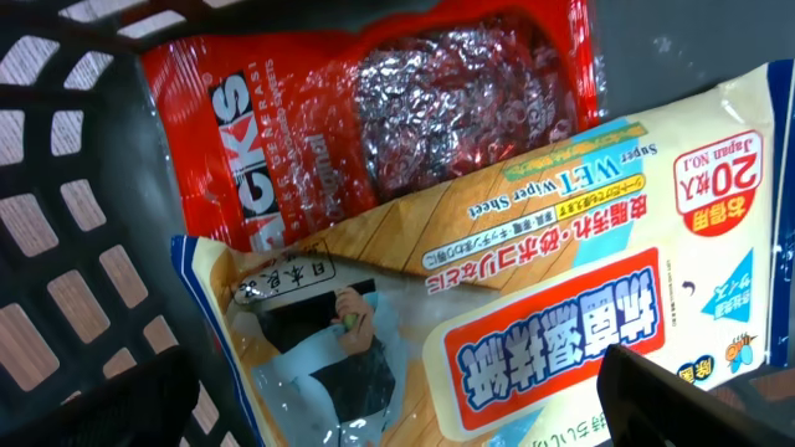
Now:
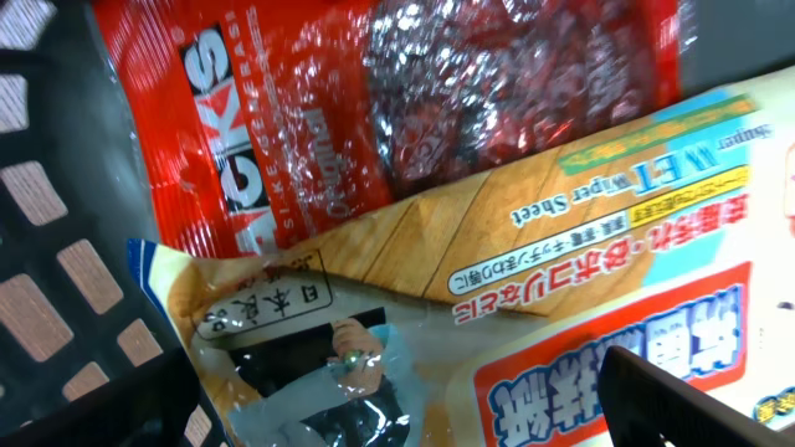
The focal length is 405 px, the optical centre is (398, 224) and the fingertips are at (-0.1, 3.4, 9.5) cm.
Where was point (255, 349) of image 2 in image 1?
[276, 312]
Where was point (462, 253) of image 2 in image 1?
[431, 239]
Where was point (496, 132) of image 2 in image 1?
[458, 151]
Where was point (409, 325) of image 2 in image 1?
[393, 293]
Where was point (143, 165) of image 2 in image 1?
[175, 181]
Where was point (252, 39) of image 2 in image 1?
[269, 82]
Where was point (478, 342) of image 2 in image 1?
[446, 309]
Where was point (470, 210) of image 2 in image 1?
[437, 208]
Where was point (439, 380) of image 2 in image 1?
[416, 341]
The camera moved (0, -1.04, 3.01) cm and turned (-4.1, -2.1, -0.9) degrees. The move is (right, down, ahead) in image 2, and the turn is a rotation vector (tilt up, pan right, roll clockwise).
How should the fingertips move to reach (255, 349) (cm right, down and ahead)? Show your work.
In image 1: (276, 312)
Lens distortion: small
Without the rotation = (276, 312) rotated by (4.1, 2.1, 0.9) degrees = (292, 280)
Shift in y = 280 - 349 = -69 px
Pixels from centre = 280 - 224 = 56 px
Depth = (focal length × move down - pixels from centre × move ahead) / shift = (405 × (-1.04) - 56 × 3.01) / (-69) = (-421.2 - 168.56) / (-69) = -589.76 / (-69) = 8.5 cm
Right of the camera = (x - centre x) × depth / focal length = (255 - 398) × 8.5 / 405 = -3.0 cm
Down from the camera = (y - centre y) × depth / focal length = (349 - 224) × 8.5 / 405 = 2.6 cm
Offset = (right, down, depth) - fingertips = (-3.0, 2.6, 8.5) - (-0.1, 3.4, 9.5) = (-2.9, -0.8, -1.0) cm
Between the fingers? maybe
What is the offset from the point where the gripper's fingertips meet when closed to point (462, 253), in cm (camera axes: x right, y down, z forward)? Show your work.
In image 1: (431, 239)
Lens distortion: small
Without the rotation = (431, 239) rotated by (4.1, 2.1, 0.9) degrees = (446, 211)
Shift in y = 211 - 253 = -42 px
Pixels from centre = 211 - 224 = -13 px
Depth = (focal length × move down - pixels from centre × move ahead) / shift = (405 × (-1.04) - (-13) × 3.01) / (-42) = (-421.2 - (-39.13)) / (-42) = -382.07 / (-42) = 9.1 cm
Right of the camera = (x - centre x) × depth / focal length = (462 - 398) × 9.1 / 405 = 1.4 cm
Down from the camera = (y - centre y) × depth / focal length = (253 - 224) × 9.1 / 405 = 0.7 cm
Offset = (right, down, depth) - fingertips = (1.4, 0.7, 9.1) - (-0.1, 3.4, 9.5) = (1.5, -2.7, -0.4) cm
Between the fingers? no
